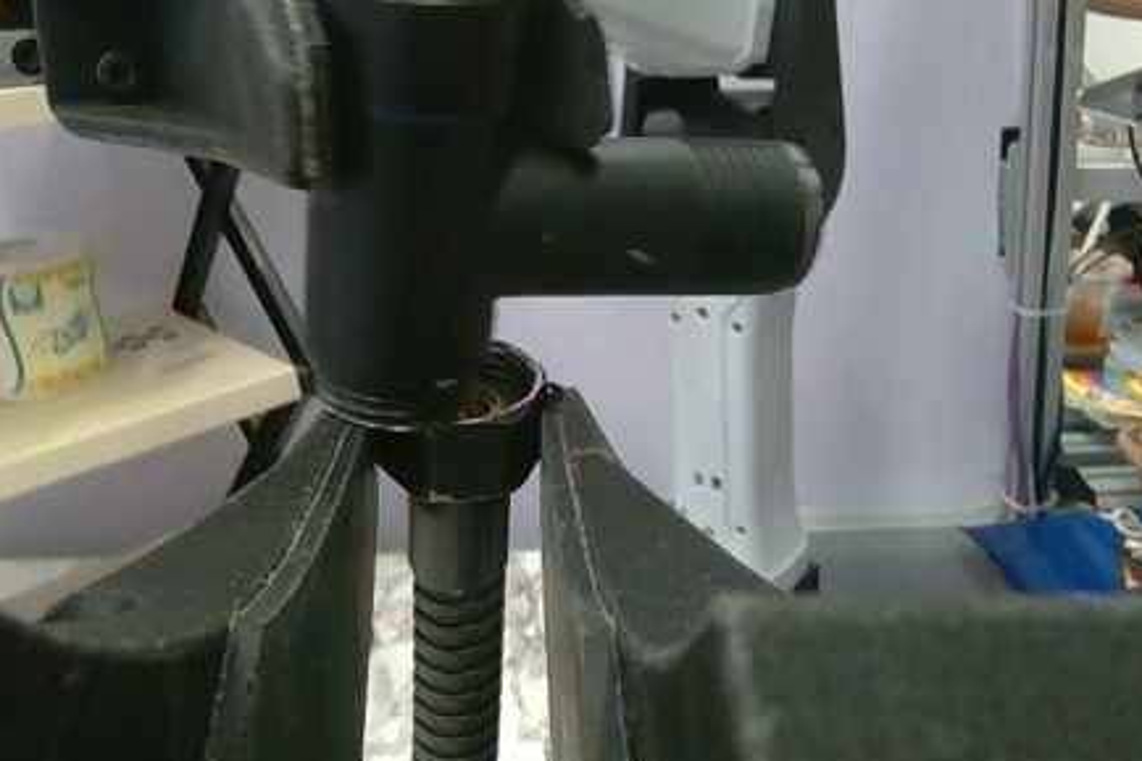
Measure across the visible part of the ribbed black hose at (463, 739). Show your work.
True size ~ 1.2 cm
Endpoints: (415, 738), (499, 741)
Size in pixels = sqrt((499 - 415)**2 + (741 - 738)**2) = 84 px
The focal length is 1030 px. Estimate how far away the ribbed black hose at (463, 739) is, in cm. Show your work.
Distance from the camera = focal length * true size / size in pixels = 1030 * 1.2 / 84 = 14.7 cm
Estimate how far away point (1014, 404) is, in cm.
81.4
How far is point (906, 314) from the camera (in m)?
0.828
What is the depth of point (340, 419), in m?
0.128
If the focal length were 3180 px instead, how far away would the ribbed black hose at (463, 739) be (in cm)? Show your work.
Distance from the camera = focal length * true size / size in pixels = 3180 * 1.2 / 84 = 45.4 cm
